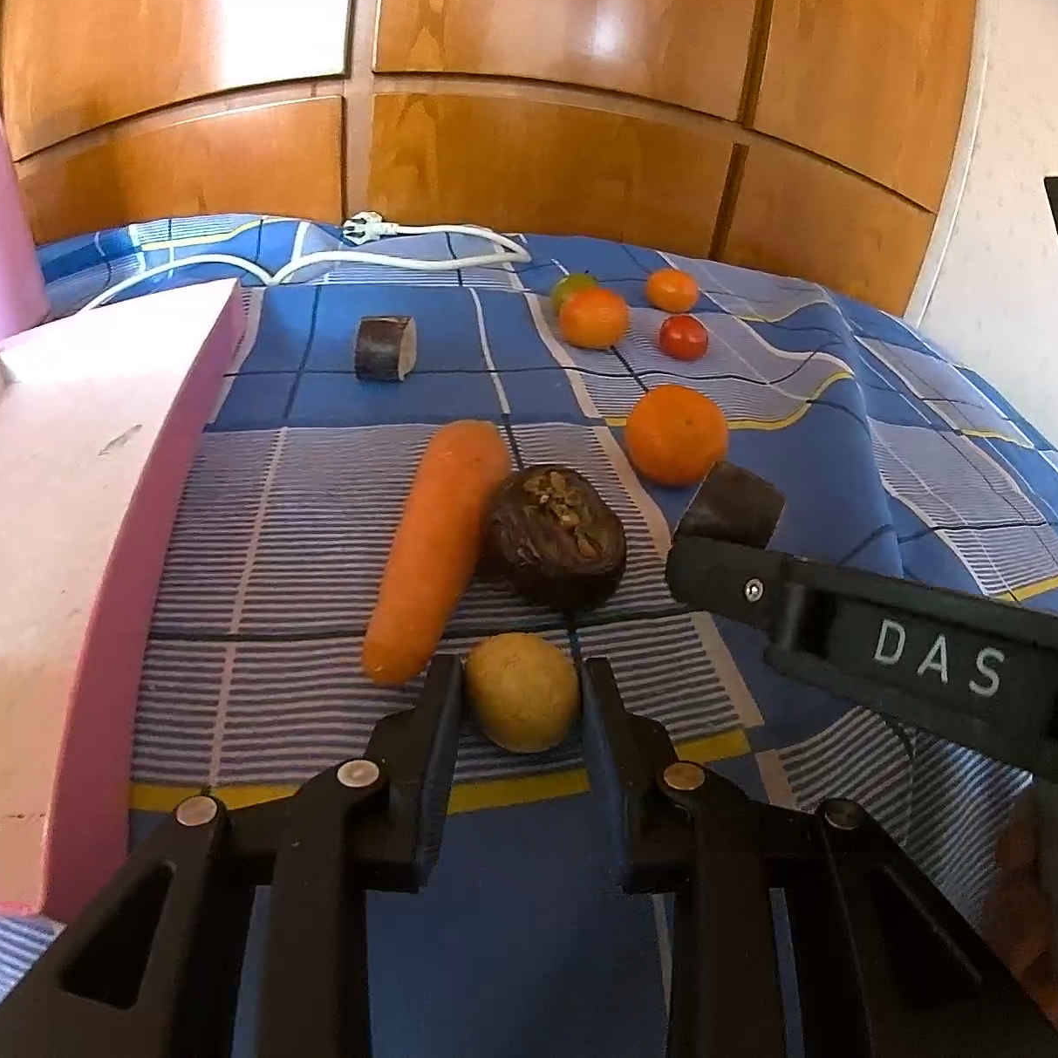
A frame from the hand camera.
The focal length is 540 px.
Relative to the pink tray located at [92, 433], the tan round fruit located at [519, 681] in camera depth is closer.
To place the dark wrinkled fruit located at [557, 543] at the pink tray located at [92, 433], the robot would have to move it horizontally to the left in the image.
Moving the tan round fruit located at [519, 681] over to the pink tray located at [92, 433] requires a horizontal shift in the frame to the left.
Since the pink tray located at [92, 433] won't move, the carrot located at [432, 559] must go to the left in the image to meet it.
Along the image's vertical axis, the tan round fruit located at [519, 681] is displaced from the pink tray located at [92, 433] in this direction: down.
